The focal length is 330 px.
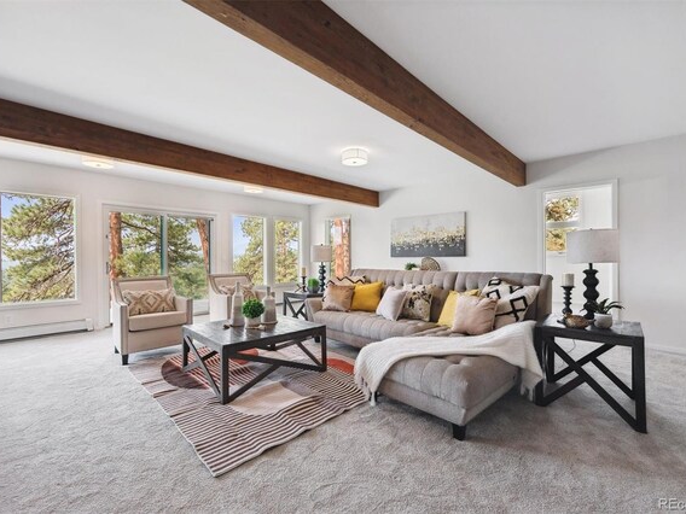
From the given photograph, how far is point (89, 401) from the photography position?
255cm

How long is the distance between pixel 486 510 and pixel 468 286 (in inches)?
89.7

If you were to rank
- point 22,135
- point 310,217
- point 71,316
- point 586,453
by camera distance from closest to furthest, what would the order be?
point 586,453 → point 22,135 → point 71,316 → point 310,217

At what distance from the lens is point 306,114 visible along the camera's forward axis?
293cm

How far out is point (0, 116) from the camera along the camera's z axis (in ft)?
8.82

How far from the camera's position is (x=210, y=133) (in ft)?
11.2

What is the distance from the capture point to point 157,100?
2698 mm

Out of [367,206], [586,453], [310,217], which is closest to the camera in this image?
[586,453]

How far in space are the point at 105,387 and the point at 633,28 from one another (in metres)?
4.43

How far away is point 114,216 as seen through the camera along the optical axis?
5.18 metres

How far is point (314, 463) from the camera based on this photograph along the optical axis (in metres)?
1.76

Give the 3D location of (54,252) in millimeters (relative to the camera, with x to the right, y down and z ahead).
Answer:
(-4000, -60, 4702)

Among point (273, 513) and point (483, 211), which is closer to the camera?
point (273, 513)

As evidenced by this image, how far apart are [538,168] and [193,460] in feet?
16.2

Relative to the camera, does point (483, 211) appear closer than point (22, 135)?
No

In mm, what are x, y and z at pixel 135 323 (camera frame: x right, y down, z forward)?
(-2103, 682, 3420)

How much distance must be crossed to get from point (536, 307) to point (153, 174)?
531 cm

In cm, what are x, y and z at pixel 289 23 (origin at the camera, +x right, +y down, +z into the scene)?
(-25, -111, 158)

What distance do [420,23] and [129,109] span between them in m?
2.47

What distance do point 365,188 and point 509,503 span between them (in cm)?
525

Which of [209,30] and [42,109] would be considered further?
[42,109]

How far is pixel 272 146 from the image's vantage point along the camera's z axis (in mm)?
3815

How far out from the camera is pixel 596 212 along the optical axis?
5.88 meters
